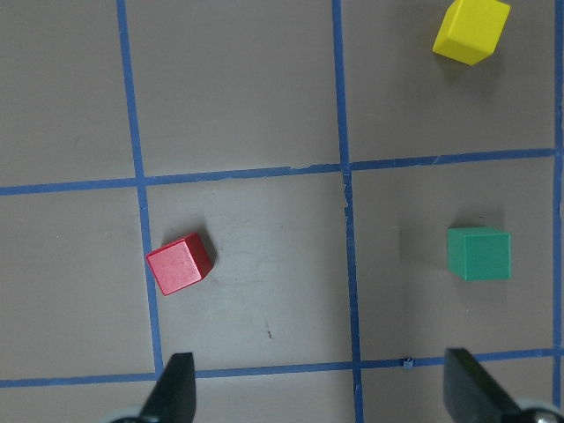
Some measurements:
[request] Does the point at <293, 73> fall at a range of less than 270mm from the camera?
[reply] Nope.
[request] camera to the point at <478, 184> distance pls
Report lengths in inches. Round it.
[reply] 18in.
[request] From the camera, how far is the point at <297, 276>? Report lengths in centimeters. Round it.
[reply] 49cm.
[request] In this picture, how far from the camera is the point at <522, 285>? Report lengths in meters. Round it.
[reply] 0.48m.
